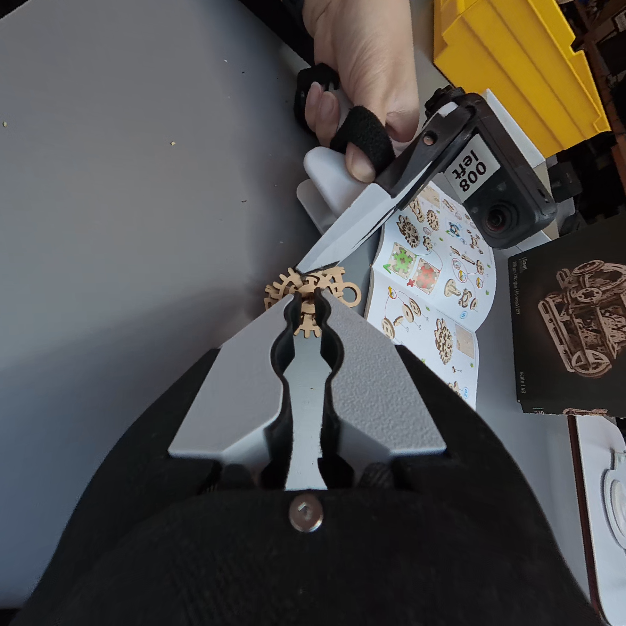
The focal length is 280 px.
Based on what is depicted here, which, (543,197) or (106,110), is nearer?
(106,110)

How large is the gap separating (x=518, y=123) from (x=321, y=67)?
0.426 m

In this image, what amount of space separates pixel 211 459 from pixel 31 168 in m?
0.157

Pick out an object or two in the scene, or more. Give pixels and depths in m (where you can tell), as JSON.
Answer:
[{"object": "grey table", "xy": [104, 200], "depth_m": 0.139}, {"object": "small wooden gear assembly", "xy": [311, 302]}]

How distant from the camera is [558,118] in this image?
430 millimetres

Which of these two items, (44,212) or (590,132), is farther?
(590,132)

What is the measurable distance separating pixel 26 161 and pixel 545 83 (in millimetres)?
578

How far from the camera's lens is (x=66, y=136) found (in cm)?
13.8

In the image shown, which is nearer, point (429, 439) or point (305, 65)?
point (429, 439)

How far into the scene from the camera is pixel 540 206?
0.187m

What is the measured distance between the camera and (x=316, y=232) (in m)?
0.209

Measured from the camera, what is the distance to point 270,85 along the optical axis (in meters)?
0.221

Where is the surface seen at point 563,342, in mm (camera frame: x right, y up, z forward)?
(253, -30, 283)

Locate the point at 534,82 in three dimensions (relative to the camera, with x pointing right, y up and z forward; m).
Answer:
(0.306, 0.319, 0.396)

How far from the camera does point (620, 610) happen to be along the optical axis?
0.965ft

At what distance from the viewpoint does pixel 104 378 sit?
12.1 cm

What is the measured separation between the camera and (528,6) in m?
0.330

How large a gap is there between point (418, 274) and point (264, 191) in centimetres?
14.5
